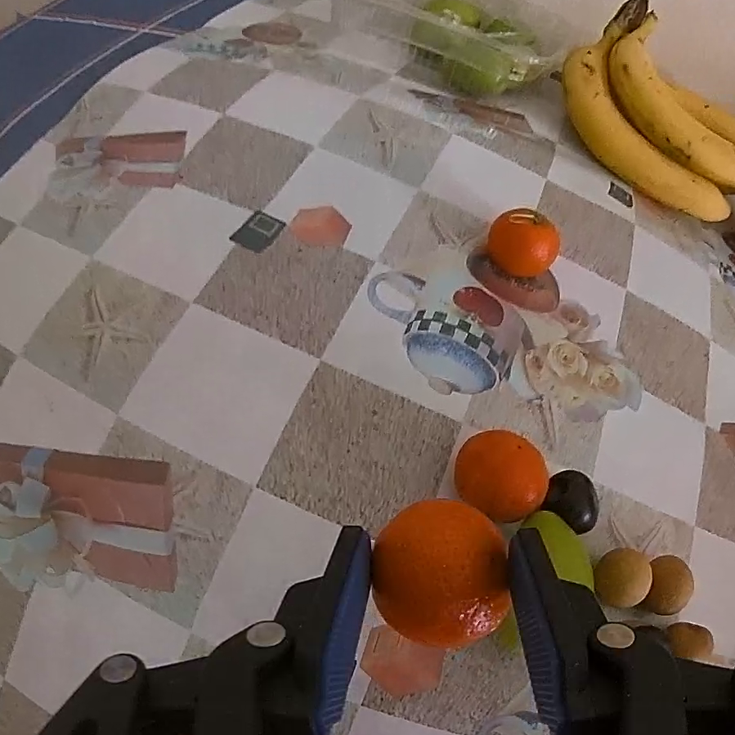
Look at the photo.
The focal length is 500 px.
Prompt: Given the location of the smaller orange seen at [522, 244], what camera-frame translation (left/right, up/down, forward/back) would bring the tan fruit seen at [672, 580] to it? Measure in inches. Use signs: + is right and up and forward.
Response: -2.3, 6.2, 1.8

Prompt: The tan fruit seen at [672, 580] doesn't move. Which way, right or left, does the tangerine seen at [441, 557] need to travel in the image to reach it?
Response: right

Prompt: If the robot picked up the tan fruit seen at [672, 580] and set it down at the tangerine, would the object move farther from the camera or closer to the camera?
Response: closer

